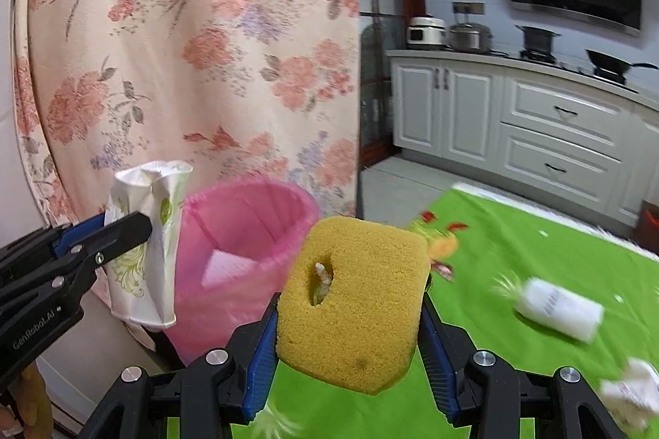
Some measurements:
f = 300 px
Q: Which way across the photo must the pink bin at (244, 229) be dragged so that it reaches the yellow sponge? Answer right or left.
A: right
Q: Quick check: is the yellow sponge too wide for fingers that open to 0.04m? (yes/no)
A: yes
Q: For moving the pink bin at (244, 229) to the yellow sponge, state the direction in the image: up or down.
A: down
Q: Against the yellow sponge as a reference, what is the depth of the pink bin at (244, 229) relative to the camera? Answer farther or closer.
A: farther
